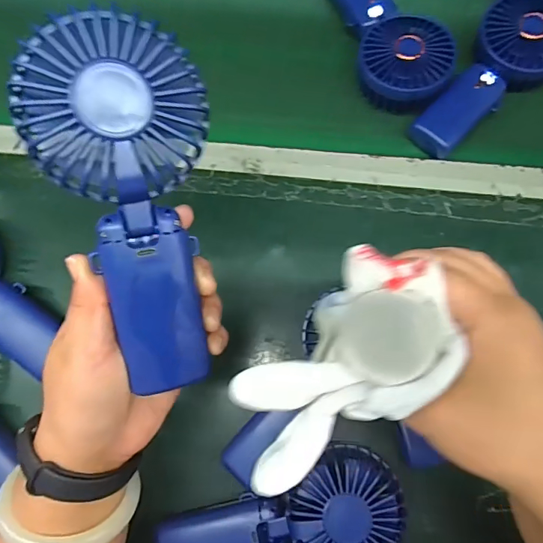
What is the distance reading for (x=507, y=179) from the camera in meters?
0.398

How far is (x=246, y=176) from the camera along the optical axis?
0.406 m

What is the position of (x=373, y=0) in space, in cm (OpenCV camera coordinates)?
(9.9, -26.4, 42.3)

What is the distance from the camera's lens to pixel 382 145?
46.6 cm

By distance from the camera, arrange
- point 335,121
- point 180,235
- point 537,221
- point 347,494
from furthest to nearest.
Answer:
point 335,121 > point 537,221 > point 347,494 > point 180,235

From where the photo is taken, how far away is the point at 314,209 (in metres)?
0.394

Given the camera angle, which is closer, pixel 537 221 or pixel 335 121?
pixel 537 221

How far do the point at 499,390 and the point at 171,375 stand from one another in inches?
6.08

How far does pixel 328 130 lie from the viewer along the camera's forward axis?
48.4 centimetres

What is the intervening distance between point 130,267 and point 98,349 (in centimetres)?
4.4

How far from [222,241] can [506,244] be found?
253 millimetres

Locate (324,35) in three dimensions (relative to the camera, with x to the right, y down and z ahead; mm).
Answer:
(57, -252, 466)

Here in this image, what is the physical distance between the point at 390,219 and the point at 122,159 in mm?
261

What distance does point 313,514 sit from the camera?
1.006 ft

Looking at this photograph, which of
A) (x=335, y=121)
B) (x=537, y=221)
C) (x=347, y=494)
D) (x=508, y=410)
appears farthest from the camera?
(x=335, y=121)

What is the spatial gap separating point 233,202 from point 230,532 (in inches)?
10.48

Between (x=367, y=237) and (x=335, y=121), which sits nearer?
(x=367, y=237)

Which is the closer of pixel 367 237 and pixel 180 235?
pixel 180 235

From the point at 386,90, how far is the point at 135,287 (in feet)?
0.987

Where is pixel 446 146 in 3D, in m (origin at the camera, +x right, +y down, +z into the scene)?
(0.160, -0.114, 0.393)

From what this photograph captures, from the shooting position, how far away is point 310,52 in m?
0.472

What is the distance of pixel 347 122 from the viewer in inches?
18.66

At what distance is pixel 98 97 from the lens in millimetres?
188
